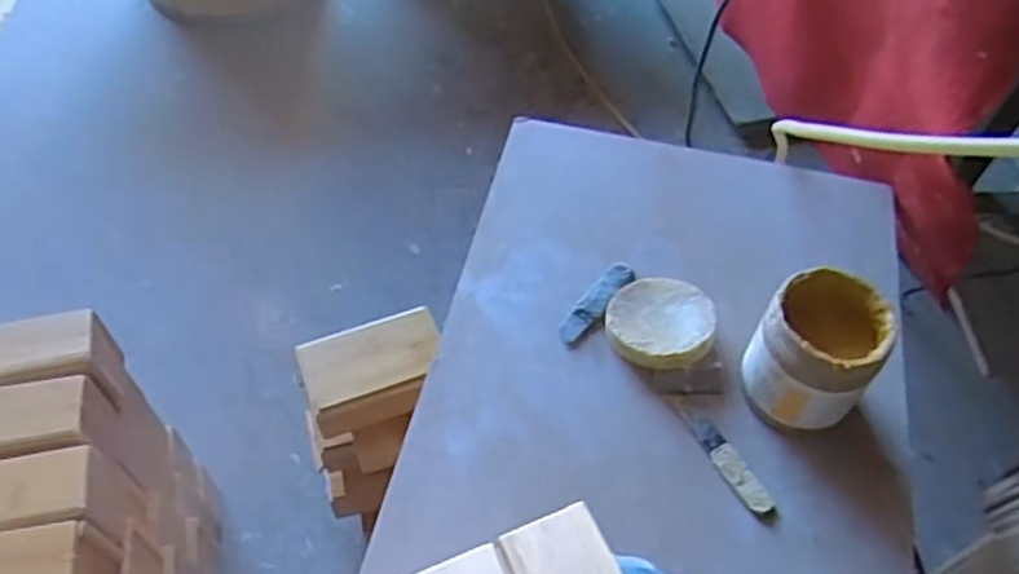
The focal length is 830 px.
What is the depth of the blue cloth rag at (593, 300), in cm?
67.2
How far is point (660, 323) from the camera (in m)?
0.641
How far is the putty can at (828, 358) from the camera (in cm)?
59.6
